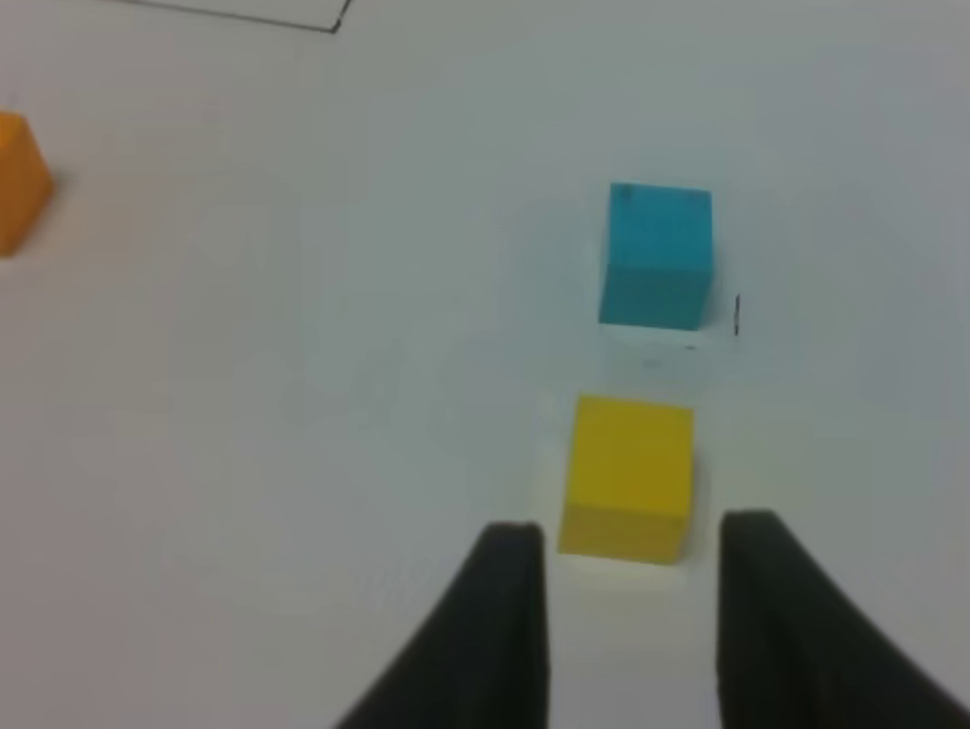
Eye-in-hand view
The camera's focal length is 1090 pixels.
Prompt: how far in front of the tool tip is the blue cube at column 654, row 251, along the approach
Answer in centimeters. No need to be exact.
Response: around 29 cm

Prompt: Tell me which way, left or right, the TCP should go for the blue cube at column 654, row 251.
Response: right

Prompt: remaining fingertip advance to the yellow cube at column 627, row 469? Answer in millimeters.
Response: around 210 mm

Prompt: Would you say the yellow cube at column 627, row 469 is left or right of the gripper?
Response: right

